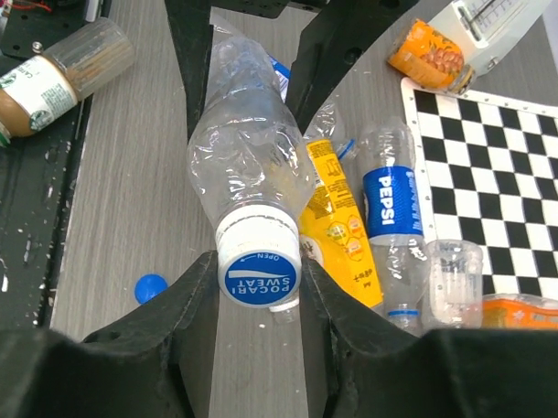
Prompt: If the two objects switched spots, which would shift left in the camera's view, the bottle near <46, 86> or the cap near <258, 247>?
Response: the cap

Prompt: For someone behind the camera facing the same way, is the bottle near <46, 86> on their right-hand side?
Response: no

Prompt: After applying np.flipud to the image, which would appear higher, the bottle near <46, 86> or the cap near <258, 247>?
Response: the cap

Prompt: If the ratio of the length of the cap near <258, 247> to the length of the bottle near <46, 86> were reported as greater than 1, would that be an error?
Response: yes

